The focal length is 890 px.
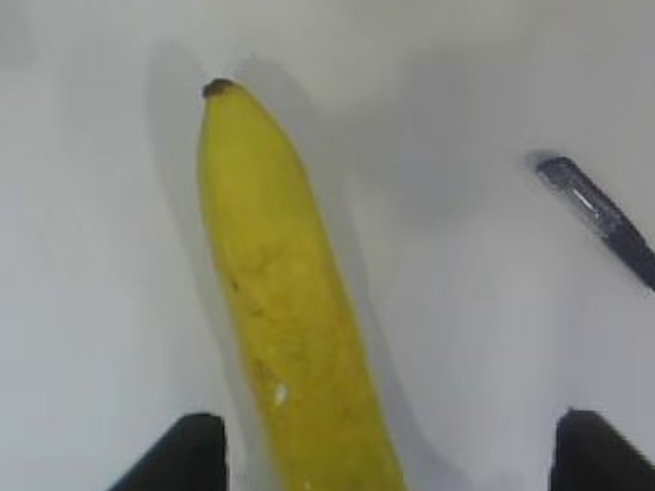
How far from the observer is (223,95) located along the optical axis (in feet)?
0.877

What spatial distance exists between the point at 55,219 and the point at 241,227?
0.065 metres

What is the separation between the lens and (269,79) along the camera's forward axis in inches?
12.16

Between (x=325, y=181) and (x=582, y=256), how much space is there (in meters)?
0.103

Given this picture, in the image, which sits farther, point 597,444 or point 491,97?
point 491,97

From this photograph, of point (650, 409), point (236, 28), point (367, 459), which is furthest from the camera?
point (650, 409)

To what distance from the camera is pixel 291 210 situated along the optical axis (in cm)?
27.0

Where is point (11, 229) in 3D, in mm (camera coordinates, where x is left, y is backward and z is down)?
(99, -288, -5)

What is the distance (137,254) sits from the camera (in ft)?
0.973

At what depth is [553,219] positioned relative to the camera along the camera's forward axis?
332 millimetres

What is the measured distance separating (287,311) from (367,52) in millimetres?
103

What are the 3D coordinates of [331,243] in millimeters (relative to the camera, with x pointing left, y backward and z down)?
(-1, -312, -1)

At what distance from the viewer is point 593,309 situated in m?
0.335

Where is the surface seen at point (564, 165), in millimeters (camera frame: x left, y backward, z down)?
(-87, -326, -30)

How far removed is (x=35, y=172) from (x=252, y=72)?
0.078 m

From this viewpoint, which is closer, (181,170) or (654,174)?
(181,170)

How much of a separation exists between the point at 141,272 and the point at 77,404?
4.6 cm

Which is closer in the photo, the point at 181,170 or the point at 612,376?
the point at 181,170

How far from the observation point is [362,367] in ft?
0.934

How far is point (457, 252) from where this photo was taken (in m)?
0.323

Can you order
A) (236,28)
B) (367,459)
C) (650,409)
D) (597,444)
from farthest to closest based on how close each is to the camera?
(650,409) → (236,28) → (367,459) → (597,444)

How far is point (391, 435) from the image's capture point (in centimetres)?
31.4

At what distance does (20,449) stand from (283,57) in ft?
0.502
